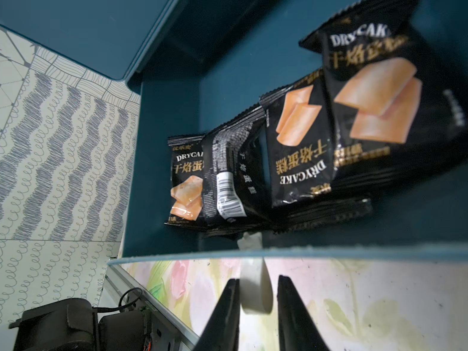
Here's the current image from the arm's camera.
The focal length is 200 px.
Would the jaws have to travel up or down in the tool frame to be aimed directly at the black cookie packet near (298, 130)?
up
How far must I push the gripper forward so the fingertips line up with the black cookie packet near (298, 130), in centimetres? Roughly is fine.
4 centimetres
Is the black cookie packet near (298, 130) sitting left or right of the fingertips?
right
